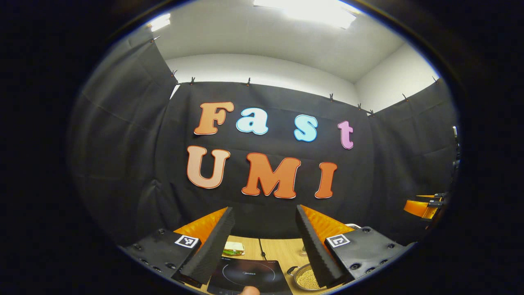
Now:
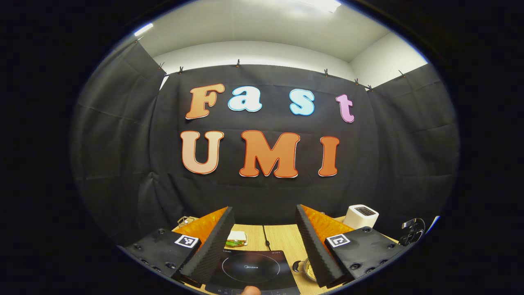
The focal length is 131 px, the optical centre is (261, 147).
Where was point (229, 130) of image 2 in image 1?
[235, 150]
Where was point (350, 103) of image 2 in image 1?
[351, 129]
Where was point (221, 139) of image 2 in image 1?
[227, 158]
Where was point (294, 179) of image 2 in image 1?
[292, 199]
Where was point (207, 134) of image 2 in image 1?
[214, 152]
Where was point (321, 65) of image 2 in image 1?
[328, 87]
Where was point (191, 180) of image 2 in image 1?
[194, 192]
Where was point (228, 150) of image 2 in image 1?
[232, 169]
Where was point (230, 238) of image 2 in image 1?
[228, 247]
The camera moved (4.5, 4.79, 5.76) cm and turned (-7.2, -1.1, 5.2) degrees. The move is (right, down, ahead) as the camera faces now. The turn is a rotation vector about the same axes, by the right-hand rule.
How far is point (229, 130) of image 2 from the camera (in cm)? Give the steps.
Match in image 1: (235, 150)
Lens distortion: small
Without the rotation = (235, 150) rotated by (7.2, 1.1, -5.2) degrees = (237, 136)
Disparity in x = 237 - 229 = 8 px, too small to triangulate
Depth by eye ≈ 78.3 cm
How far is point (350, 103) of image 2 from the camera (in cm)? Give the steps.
Match in image 1: (351, 129)
Lens distortion: too large to triangulate
Depth by eye ≈ 81.6 cm
